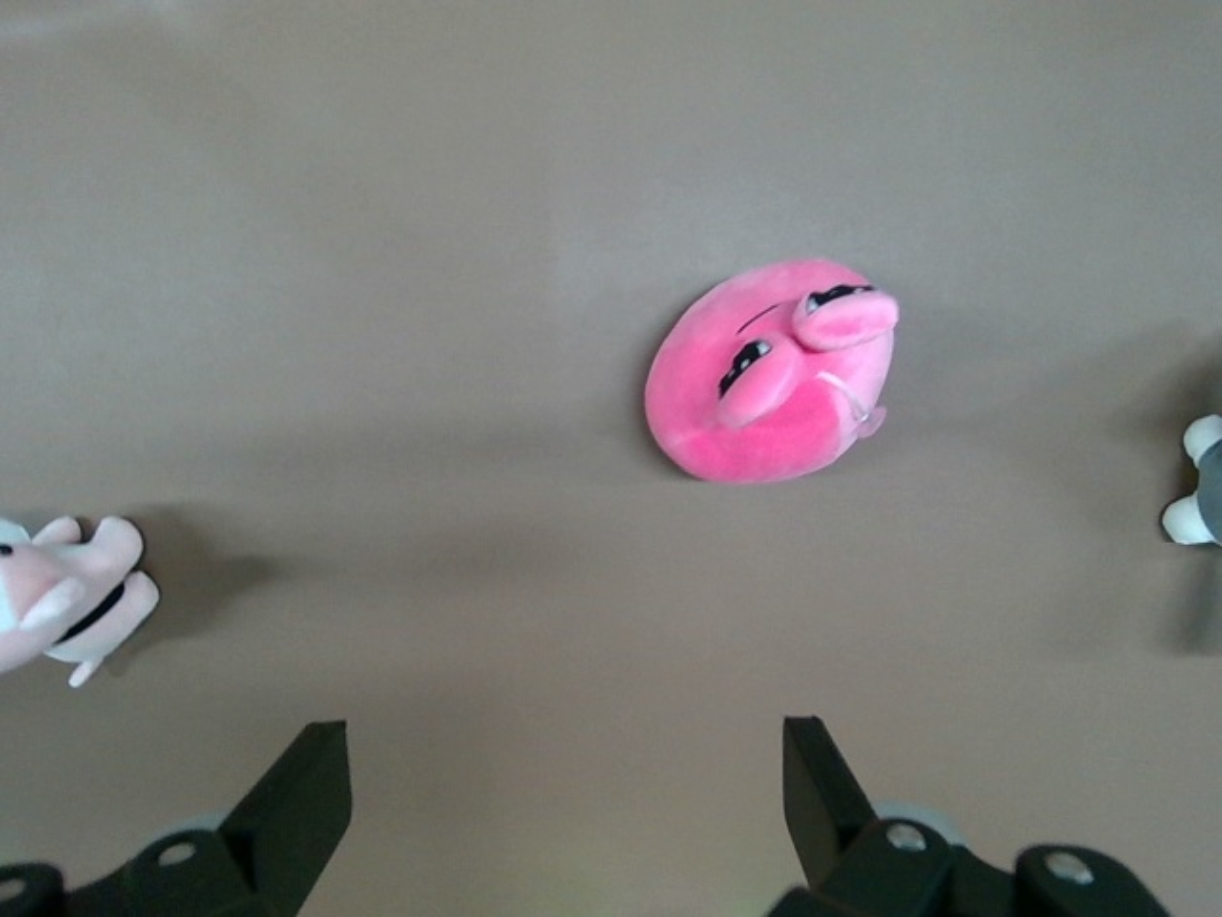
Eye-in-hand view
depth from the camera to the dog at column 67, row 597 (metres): 0.525
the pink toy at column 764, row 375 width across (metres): 0.173
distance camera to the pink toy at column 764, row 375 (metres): 0.451
